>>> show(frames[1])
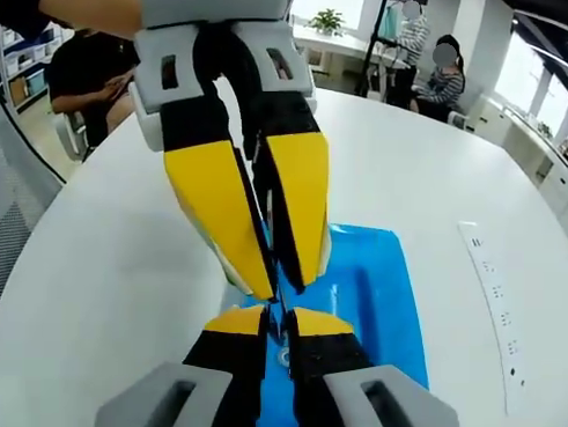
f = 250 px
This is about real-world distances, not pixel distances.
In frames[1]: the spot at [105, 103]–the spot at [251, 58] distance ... 913 mm
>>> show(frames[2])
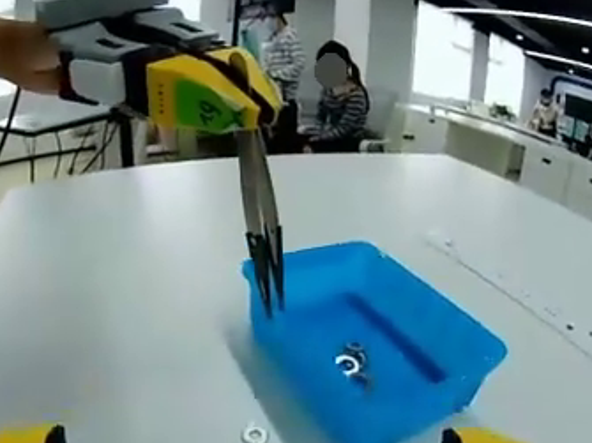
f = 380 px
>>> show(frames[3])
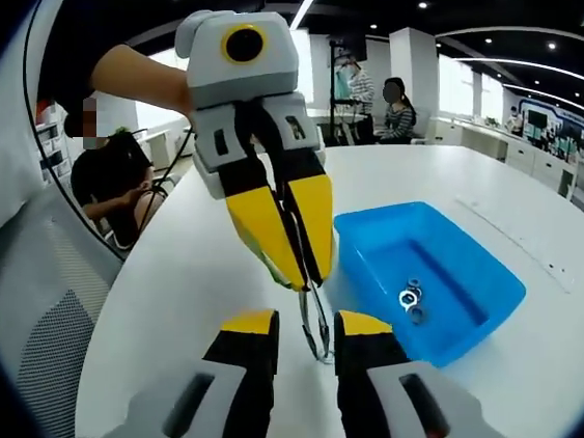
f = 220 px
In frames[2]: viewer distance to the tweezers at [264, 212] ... 155 mm
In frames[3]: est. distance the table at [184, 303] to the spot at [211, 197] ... 258 mm
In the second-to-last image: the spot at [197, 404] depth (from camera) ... 206 mm
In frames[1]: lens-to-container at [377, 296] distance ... 198 mm
